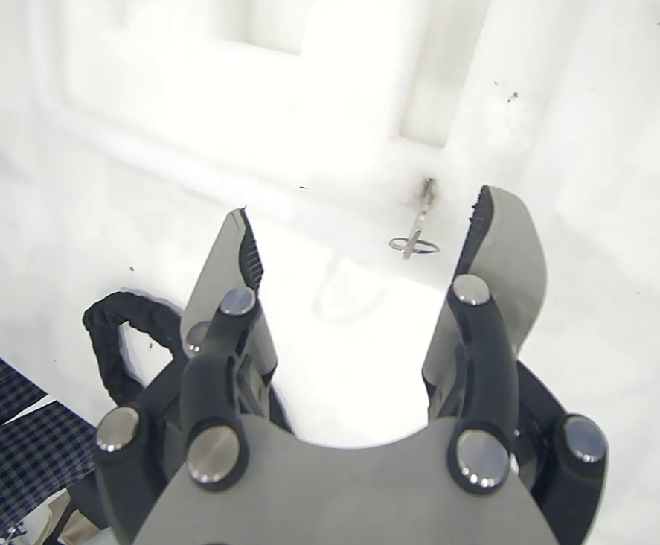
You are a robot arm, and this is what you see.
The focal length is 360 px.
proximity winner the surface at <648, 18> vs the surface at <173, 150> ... the surface at <648, 18>
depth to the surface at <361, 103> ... 13.8 centimetres
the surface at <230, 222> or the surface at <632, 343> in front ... the surface at <230, 222>
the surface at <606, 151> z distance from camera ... 13.2 centimetres
